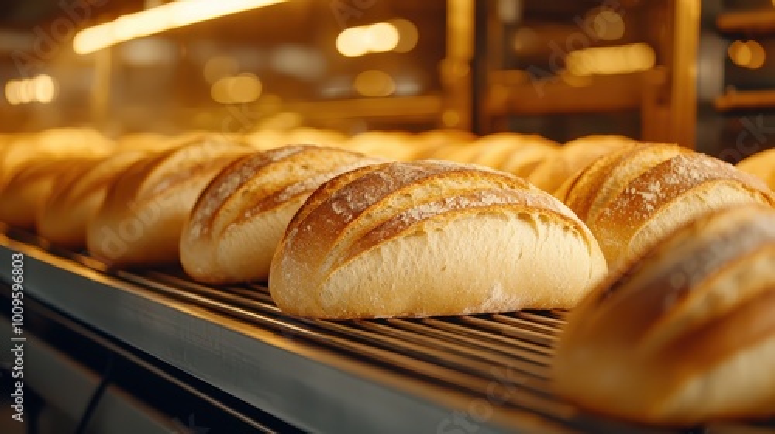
<question>From this vantage point, how far off is the crusty bread loaf located at (431, 245), in mm?</question>
<answer>Its depth is about 945 mm.</answer>
<question>From this vantage point, how far off is point (489, 279), in mm?</question>
<answer>Its depth is about 952 mm.</answer>
<question>From this vantage point, how far off is point (24, 278), in mm?</question>
<answer>Its depth is about 1150 mm.</answer>
<question>From this vantage point, how far off is point (112, 303), in mm?</question>
<answer>Its depth is about 1020 mm.</answer>
<question>From this vantage point, how far off is point (606, 205), in mm?</question>
<answer>Its depth is about 1009 mm.</answer>
